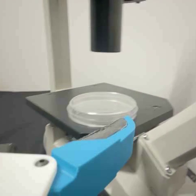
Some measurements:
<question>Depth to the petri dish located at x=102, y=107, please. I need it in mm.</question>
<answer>238 mm</answer>
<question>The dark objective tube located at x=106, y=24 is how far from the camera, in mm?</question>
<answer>229 mm</answer>
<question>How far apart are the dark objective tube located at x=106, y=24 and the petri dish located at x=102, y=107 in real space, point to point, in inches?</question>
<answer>4.2 in</answer>
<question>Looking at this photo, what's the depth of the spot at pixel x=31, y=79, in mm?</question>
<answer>946 mm</answer>
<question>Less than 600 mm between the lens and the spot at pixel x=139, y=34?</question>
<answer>yes</answer>
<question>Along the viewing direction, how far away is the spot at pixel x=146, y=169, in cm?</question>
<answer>20.0 cm</answer>
